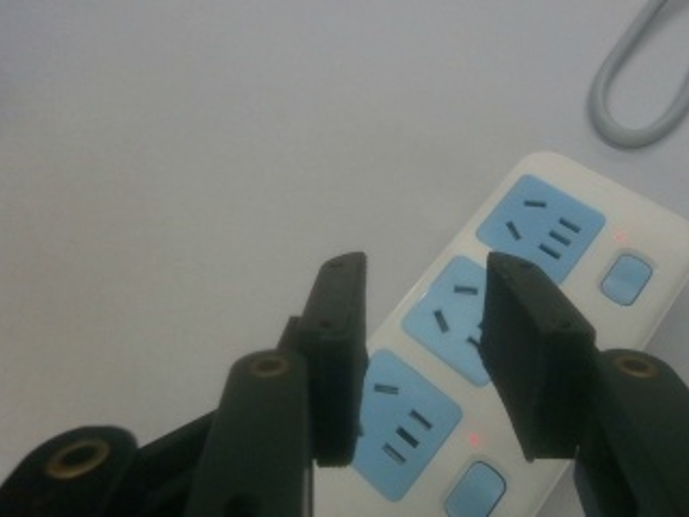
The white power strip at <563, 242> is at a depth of 15.5 centimetres.
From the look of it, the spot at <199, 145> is 24.8 centimetres from the camera.
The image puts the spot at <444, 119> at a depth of 22.4 centimetres.
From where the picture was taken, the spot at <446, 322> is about 15.2 centimetres away.
